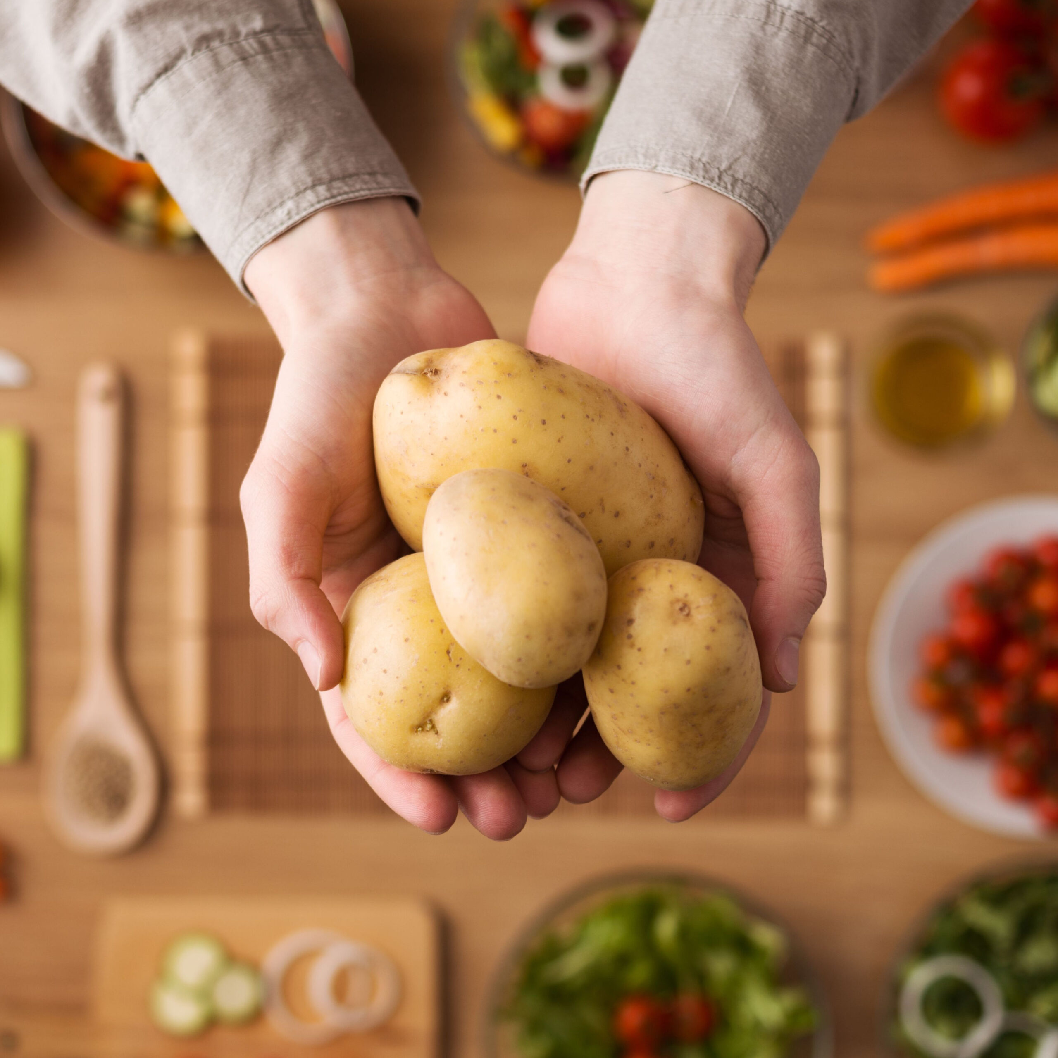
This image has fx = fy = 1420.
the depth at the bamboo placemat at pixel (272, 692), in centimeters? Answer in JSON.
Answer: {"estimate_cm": 84.2}
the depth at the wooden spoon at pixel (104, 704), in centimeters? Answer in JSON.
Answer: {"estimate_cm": 85.5}
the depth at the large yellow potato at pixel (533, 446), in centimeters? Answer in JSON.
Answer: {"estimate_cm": 54.5}
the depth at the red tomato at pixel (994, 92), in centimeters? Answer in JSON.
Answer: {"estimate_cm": 81.4}
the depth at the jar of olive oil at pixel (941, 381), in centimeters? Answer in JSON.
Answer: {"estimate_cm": 84.6}
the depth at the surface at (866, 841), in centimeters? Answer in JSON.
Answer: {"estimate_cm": 84.7}
